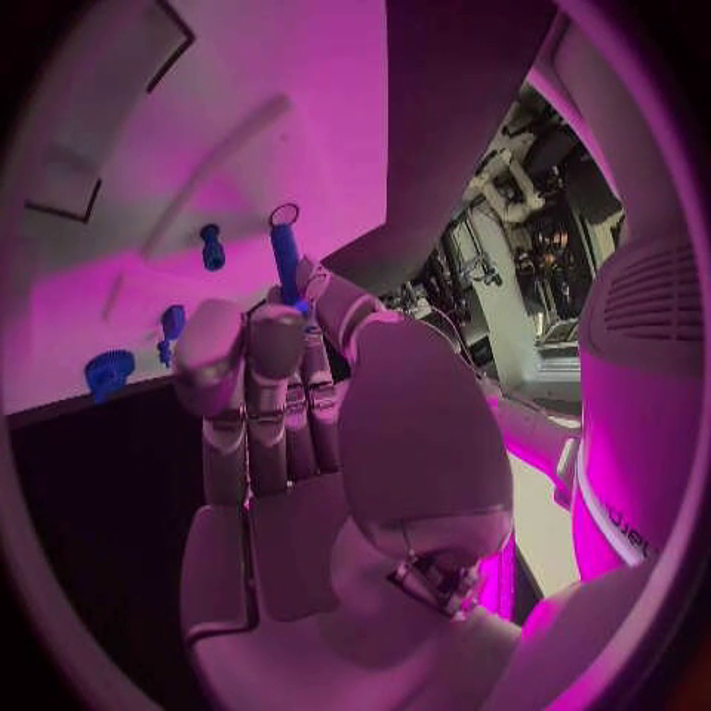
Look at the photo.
the surface at (184,307)/the surface at (531,374) farther from lens - The surface at (531,374).
depth difference (the surface at (326,191) farther than the surface at (193,179)) - 6.6 centimeters.
depth reading for the surface at (436,141) - 11.8 centimeters.
front-most of the surface at (233,240), the surface at (492,227) - The surface at (233,240).
direct distance the surface at (326,191)–the surface at (233,240) - 7.3 centimeters.
the surface at (492,227) distance from the surface at (193,179) - 326.7 centimeters.
